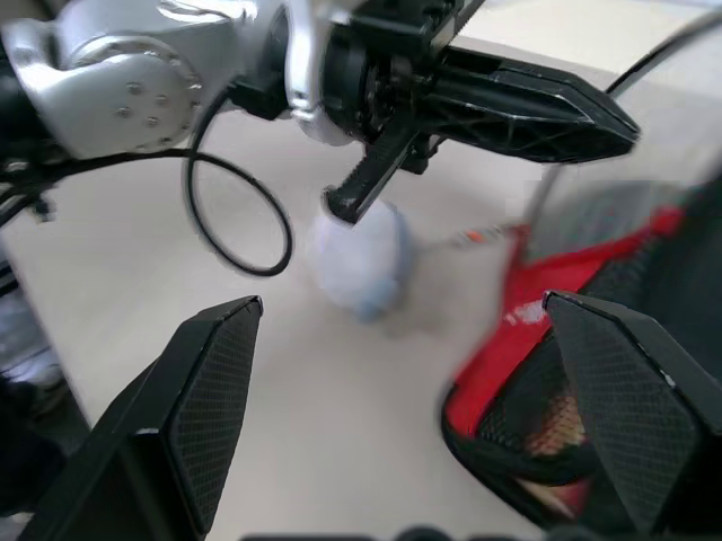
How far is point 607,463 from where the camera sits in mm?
80

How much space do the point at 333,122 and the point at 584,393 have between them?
134mm

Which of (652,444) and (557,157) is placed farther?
(557,157)

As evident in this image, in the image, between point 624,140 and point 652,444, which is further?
point 624,140

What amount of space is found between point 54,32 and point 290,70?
10.0 centimetres

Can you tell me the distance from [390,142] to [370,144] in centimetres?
2.0

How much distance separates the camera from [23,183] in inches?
7.32

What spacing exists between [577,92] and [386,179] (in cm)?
6.9

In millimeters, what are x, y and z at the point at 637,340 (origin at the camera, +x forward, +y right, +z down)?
(73, 47, 12)

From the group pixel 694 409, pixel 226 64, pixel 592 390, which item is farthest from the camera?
pixel 226 64

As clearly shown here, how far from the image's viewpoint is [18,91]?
0.537 ft

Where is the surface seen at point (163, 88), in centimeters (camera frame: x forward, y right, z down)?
(18.1, -7.8, -7.5)

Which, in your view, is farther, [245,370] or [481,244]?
[481,244]

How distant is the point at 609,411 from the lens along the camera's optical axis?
80 mm

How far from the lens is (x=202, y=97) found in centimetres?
19.3

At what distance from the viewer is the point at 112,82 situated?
172mm

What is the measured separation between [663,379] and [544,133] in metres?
0.100

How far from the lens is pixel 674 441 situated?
0.064 meters

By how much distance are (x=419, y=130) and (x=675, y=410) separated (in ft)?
0.440

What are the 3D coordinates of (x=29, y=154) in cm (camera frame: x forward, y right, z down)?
(17.9, -13.2, -4.7)

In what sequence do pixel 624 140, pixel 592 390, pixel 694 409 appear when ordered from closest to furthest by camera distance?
pixel 694 409, pixel 592 390, pixel 624 140

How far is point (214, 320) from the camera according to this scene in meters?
0.081

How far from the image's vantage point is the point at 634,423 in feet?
0.240
